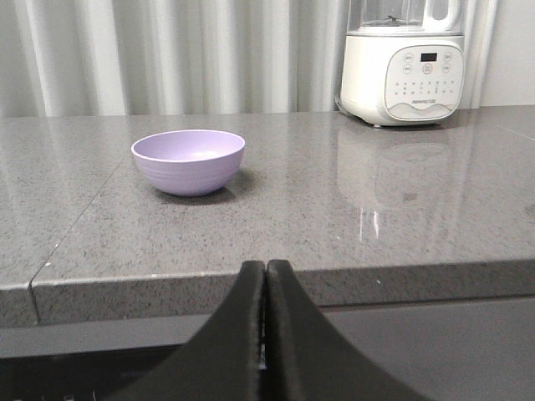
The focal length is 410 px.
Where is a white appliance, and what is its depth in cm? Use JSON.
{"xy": [404, 62], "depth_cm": 71.8}
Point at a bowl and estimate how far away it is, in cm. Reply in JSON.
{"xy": [188, 162], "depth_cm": 43.6}
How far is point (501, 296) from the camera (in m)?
0.391
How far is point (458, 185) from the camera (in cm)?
52.7
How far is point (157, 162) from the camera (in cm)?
43.9
